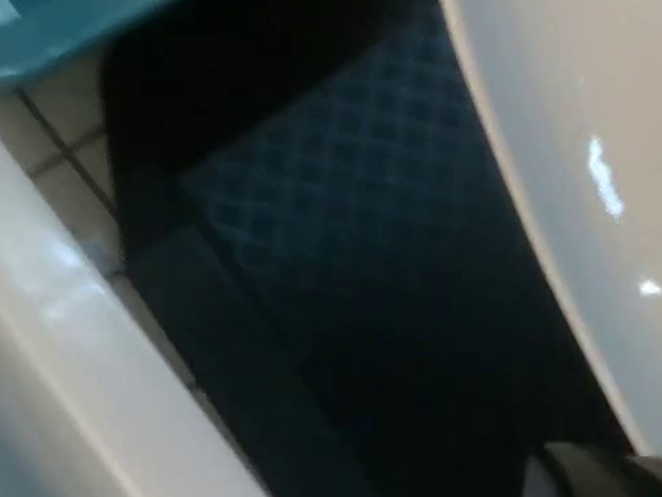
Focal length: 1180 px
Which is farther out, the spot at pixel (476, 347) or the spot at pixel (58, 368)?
spot at pixel (476, 347)
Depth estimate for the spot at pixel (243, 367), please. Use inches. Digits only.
13.1
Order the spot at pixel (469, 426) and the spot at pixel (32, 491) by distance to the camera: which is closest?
spot at pixel (32, 491)
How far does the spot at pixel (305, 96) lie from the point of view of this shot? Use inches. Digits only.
14.7
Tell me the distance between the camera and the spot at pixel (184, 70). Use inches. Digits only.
14.3
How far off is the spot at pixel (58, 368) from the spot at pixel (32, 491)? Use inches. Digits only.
3.0
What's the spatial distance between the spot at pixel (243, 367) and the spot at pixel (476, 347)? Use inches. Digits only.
2.9
